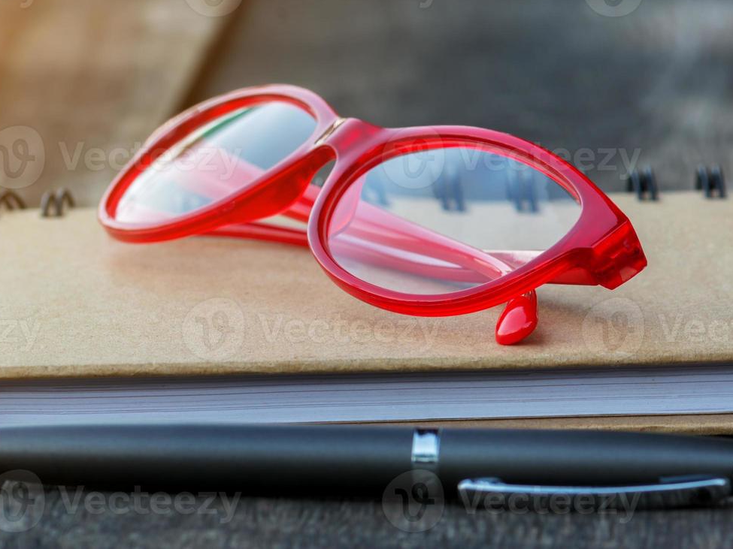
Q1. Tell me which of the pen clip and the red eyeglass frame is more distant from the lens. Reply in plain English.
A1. As for the pen clip and the red eyeglass frame, the farther away is the red eyeglass frame.

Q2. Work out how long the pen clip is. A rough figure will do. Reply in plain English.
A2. The estimated length of the pen clip is 0.04 m.

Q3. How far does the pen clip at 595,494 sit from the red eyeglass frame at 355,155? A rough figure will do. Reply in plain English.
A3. Between the red eyeglass frame at 355,155 and the pen clip at 595,494, the distance is 0.09 m.

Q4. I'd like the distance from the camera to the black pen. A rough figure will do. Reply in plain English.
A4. The distance from the camera to the black pen is 0.25 m.

